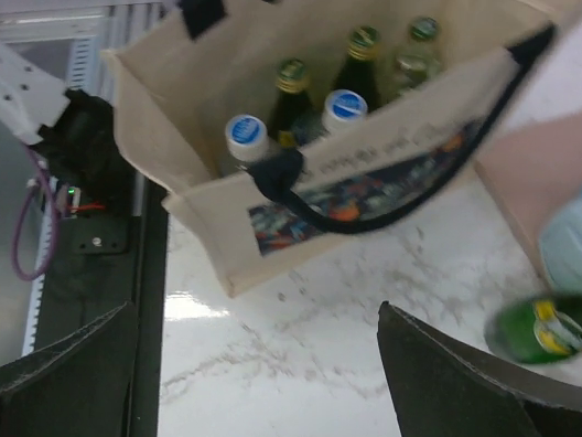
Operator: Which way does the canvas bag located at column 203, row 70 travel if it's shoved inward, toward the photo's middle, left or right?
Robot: right
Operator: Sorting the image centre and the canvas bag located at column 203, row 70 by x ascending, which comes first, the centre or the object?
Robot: the object
